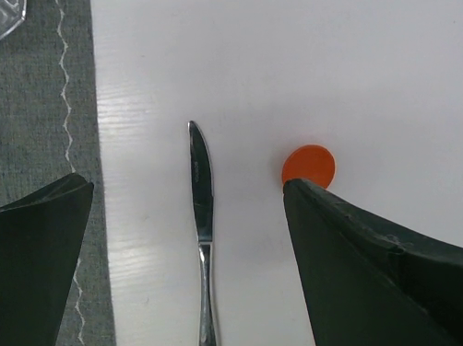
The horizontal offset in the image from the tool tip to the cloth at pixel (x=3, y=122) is 133 millimeters to the left.
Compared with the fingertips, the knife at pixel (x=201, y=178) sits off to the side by 9 millimeters to the right.
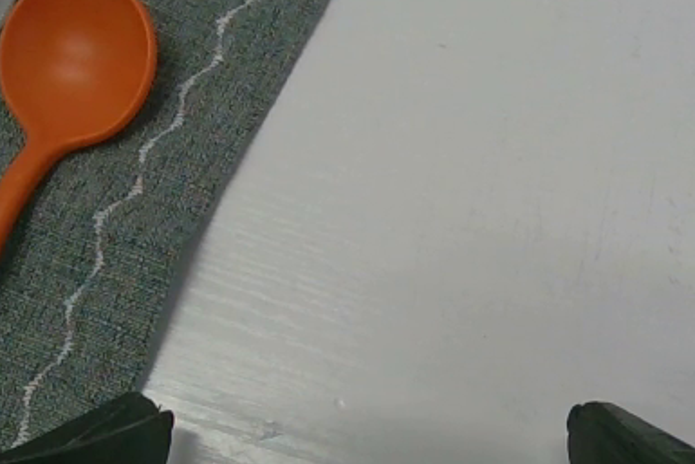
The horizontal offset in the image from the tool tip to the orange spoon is 76 millimeters to the left.
